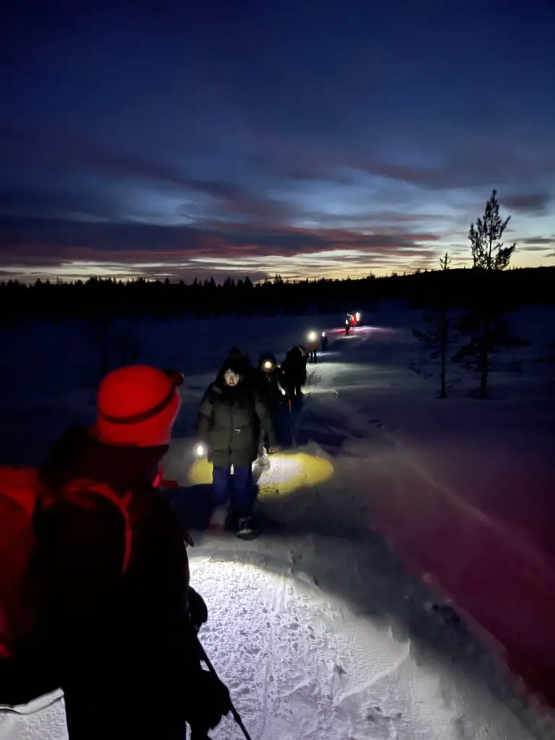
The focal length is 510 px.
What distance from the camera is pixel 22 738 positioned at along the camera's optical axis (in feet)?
9.94

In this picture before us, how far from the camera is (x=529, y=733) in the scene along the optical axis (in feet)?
10.3

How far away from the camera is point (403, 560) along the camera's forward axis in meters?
5.15

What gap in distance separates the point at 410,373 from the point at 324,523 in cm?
1776

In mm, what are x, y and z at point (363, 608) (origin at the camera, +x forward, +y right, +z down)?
(4309, 725, 2005)

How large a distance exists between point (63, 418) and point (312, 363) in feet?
52.1

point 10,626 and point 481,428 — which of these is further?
point 481,428

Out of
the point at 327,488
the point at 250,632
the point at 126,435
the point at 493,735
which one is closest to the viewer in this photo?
the point at 126,435

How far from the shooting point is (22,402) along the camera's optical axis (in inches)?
665

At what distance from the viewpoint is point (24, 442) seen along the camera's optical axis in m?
10.8

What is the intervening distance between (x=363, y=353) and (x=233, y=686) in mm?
29484

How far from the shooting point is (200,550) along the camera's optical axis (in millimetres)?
5355

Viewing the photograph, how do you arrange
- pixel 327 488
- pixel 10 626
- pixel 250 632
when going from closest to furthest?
pixel 10 626, pixel 250 632, pixel 327 488

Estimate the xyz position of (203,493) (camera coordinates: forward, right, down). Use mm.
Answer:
(7188, -1037, 1725)

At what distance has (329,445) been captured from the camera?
380 inches

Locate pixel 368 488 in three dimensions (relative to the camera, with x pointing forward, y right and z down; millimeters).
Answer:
(7219, 1285, 1672)

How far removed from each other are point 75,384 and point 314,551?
64.7 ft

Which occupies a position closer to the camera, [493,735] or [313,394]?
[493,735]

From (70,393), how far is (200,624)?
61.4ft

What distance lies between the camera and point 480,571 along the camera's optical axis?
4.92m

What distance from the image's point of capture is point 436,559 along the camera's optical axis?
516cm

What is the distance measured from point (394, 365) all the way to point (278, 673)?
78.4 ft

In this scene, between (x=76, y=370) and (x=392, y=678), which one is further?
(x=76, y=370)
